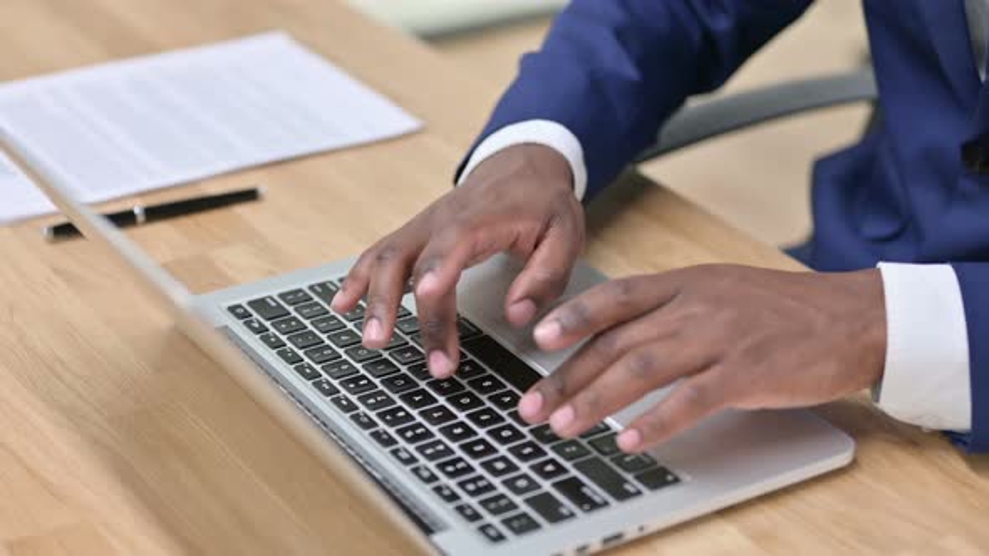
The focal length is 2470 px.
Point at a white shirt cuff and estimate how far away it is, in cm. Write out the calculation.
Pixel: (926, 349)
Edge pixels: (917, 265), (936, 429)
Size in pixels = √((936 - 917)² + (429 - 265)²) = 165 px
True size ≈ 8.7 cm
Depth = focal length × true size / size in pixels = 2470 × 8.7 / 165 = 130.2 cm
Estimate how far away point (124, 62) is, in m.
1.734
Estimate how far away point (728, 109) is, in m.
1.713
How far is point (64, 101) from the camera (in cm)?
166.4
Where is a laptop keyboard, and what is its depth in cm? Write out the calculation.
Pixel: (450, 416)
Edge pixels: (232, 305), (621, 503)
Size in pixels = √((621 - 232)² + (503 - 305)²) = 436 px
True size ≈ 22.4 cm
Depth = focal length × true size / size in pixels = 2470 × 22.4 / 436 = 126.9 cm
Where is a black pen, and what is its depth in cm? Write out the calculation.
Pixel: (160, 211)
Edge pixels: (42, 233), (262, 191)
Size in pixels = √((262 - 42)² + (233 - 191)²) = 224 px
True size ≈ 13.9 cm
Depth = focal length × true size / size in pixels = 2470 × 13.9 / 224 = 153.3 cm
